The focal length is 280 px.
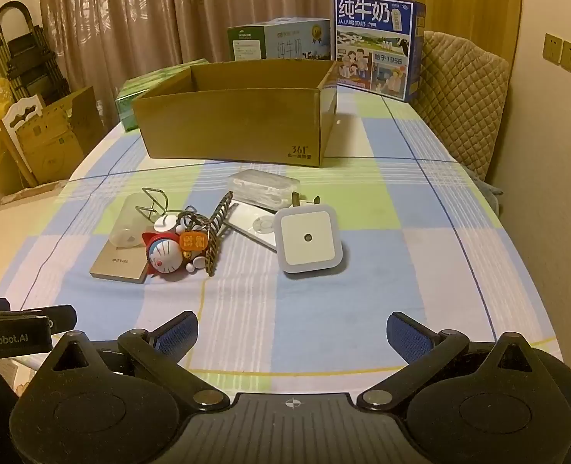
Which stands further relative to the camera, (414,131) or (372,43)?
(372,43)

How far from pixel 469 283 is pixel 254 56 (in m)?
0.631

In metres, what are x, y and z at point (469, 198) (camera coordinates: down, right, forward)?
(-0.053, 0.278, 0.373)

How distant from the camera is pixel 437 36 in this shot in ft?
1.990

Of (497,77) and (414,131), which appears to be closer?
(414,131)

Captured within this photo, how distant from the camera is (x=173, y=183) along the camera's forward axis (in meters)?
0.446

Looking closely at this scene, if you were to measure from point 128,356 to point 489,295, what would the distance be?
32.7 cm

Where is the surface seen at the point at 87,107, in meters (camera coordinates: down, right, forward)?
(-0.605, -0.944, 1.046)

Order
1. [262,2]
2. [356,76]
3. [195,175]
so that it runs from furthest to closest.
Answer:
1. [262,2]
2. [356,76]
3. [195,175]

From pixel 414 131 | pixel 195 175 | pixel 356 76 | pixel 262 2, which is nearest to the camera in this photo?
pixel 195 175

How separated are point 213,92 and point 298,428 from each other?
433 millimetres

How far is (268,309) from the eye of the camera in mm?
269

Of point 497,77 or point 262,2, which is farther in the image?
point 262,2

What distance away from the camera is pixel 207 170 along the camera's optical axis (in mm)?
465

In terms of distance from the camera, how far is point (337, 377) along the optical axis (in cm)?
21.6

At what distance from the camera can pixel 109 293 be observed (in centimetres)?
29.0

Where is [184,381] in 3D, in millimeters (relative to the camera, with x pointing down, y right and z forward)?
(36, -25, 61)

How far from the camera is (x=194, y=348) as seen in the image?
0.795ft

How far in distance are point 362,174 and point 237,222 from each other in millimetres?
210

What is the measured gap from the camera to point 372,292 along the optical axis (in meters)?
0.274

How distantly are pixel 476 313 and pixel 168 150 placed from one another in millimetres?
539

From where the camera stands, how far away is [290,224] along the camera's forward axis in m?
0.284

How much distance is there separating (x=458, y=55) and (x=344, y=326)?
856 millimetres
